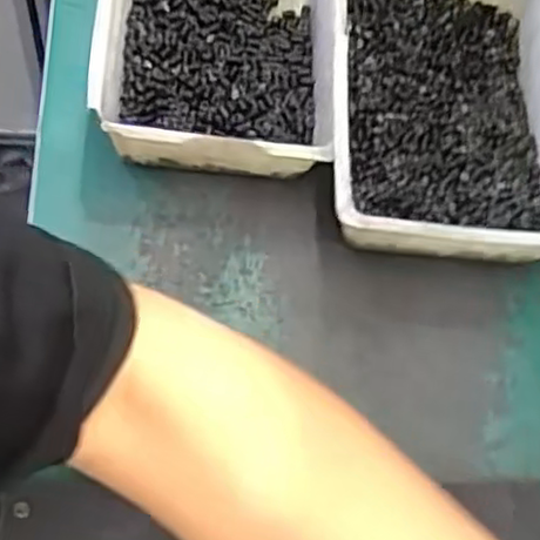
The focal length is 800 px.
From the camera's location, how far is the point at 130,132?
16.50 inches

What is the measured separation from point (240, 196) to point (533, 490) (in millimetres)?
221

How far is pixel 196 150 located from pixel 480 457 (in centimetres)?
22.1

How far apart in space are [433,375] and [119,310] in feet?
0.701

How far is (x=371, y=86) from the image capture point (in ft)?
1.566

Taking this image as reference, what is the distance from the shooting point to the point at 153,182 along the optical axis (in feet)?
1.532

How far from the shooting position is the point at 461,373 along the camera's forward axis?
17.33 inches

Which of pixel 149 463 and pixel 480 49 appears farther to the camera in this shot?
pixel 480 49

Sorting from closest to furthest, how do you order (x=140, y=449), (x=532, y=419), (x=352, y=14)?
1. (x=140, y=449)
2. (x=532, y=419)
3. (x=352, y=14)

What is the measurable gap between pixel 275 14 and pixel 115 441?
32.6cm

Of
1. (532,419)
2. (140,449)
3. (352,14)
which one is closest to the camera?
(140,449)

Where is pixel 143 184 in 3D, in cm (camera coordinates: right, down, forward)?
(-7.5, -5.0, 46.6)

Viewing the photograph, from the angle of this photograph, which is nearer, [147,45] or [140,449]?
[140,449]

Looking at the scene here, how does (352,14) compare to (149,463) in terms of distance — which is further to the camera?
(352,14)

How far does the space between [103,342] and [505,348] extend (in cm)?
25.5

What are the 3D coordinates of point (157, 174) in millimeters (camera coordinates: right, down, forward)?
(-67, -57, 468)

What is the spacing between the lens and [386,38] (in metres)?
0.493

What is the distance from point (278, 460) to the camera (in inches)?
11.13

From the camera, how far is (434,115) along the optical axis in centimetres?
48.4

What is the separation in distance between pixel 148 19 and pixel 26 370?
0.299 metres

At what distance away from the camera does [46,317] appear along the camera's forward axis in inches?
10.23

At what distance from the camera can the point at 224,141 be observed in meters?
0.428

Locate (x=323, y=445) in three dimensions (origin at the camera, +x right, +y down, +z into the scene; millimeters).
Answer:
(19, 63, 288)
